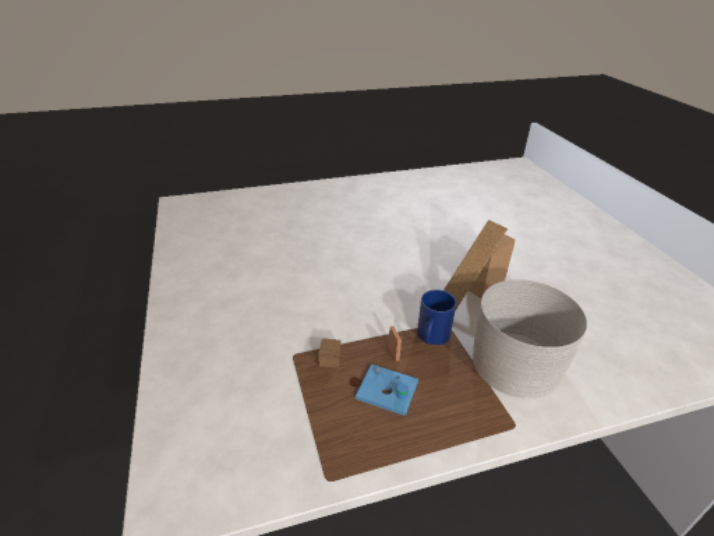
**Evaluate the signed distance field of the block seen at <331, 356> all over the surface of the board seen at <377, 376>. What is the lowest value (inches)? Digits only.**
2

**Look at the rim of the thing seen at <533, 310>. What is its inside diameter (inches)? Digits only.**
7

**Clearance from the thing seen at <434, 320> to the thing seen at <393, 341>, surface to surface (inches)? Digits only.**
2

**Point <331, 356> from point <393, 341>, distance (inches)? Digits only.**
5

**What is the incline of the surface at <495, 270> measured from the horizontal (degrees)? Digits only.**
89

